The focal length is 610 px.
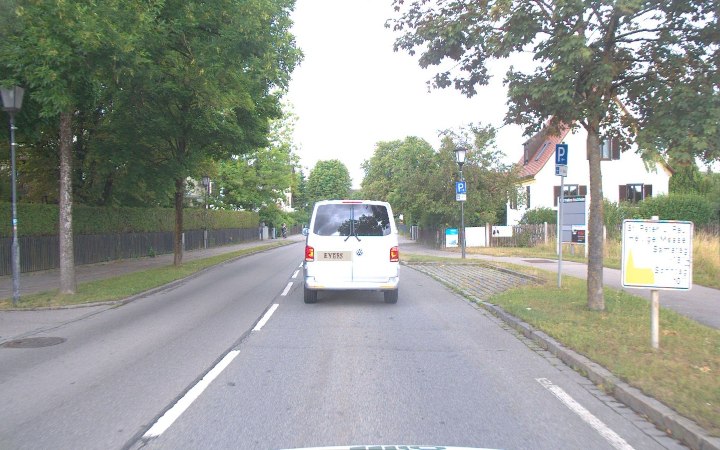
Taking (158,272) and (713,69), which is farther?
(158,272)

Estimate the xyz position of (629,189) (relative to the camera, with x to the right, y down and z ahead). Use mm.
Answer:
(16338, -1909, 37588)

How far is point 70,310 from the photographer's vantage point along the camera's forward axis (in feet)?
38.3

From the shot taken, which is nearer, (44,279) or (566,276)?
(566,276)

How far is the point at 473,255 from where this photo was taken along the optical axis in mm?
25728

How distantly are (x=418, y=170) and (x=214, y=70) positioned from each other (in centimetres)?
2199

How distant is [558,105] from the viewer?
9.72 m

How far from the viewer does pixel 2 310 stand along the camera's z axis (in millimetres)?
11282

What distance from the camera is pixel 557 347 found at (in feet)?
24.3

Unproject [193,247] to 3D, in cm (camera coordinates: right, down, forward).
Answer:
(-964, 139, 3378)

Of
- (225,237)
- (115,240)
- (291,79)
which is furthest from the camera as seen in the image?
(225,237)

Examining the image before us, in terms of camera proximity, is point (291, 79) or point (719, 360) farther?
point (291, 79)

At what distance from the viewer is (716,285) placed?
1343 cm

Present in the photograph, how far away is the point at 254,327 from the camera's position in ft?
30.5

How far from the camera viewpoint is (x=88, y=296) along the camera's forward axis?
13.0 meters

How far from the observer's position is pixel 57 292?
14.0 meters

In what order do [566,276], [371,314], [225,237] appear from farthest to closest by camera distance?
1. [225,237]
2. [566,276]
3. [371,314]

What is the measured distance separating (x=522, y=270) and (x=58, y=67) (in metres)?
12.8

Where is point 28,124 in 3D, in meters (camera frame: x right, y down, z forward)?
(-8.56, -2.34, 15.35)

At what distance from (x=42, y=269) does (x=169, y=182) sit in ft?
15.1

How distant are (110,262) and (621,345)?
20.8 meters

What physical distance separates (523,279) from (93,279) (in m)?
12.4

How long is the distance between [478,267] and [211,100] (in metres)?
10.1
